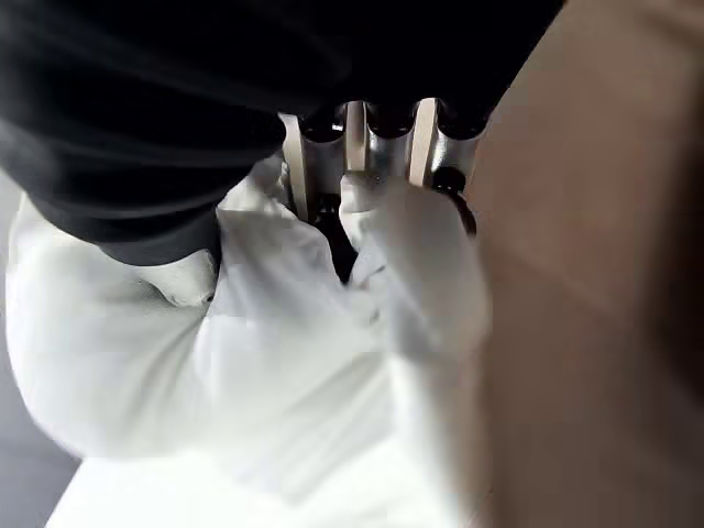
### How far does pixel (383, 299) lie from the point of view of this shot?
0.088 metres

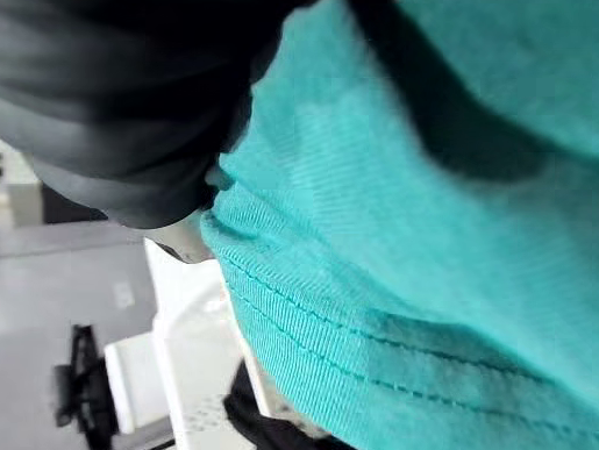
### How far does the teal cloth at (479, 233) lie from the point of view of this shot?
0.045 metres

